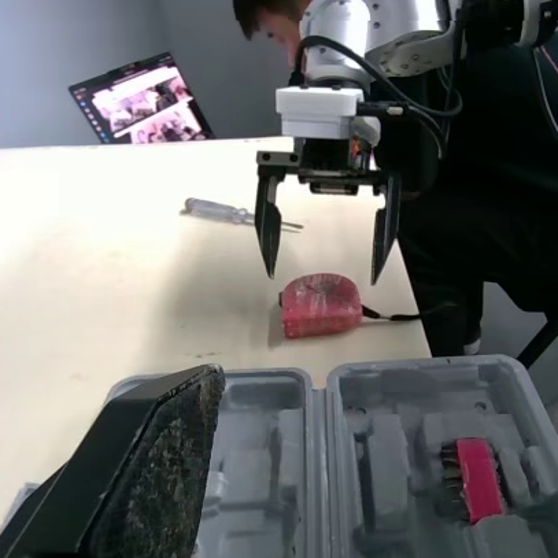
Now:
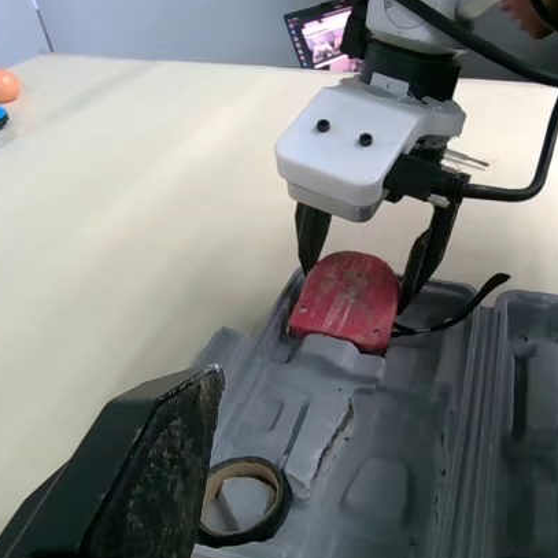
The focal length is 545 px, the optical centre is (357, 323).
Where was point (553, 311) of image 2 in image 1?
[384, 378]
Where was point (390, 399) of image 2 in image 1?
[236, 516]
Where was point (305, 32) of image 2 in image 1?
[95, 102]
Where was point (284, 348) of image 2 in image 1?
hidden
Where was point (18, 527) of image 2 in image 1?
on the gripper
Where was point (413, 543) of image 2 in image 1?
out of view
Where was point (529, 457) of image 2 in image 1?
[384, 547]
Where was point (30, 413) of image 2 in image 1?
out of view
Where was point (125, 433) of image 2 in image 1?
on the gripper
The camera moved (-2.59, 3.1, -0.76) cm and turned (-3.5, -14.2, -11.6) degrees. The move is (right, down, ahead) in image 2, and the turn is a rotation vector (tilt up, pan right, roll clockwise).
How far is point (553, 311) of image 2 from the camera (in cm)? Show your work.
In image 1: (384, 378)
Lens distortion: small
Corrected for the turn = (384, 378) rotated by (3.5, 14.2, 11.6) degrees = (514, 365)
Shift in y = 365 - 311 = 54 px
Pixels from centre = 365 - 323 = 42 px
Depth = (focal length × move down - pixels from centre × move ahead) / shift = (545 × 3.1 - 42 × (-0.76)) / 54 = (1689.5 - (-31.92)) / 54 = 1721.42 / 54 = 31.9 cm
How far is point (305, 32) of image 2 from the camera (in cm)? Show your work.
In image 1: (95, 102)
Lens distortion: small
Corrected for the turn = (95, 102) rotated by (3.5, 14.2, 11.6) degrees = (290, 47)
Shift in x = 290 - 305 = -15 px
Pixels from centre = 290 - 357 = -67 px
Depth = (focal length × move right - pixels from centre × move ahead) / shift = (545 × (-2.59) - (-67) × (-0.76)) / (-15) = (-1411.55 - 50.92) / (-15) = -1462.47 / (-15) = 97.5 cm
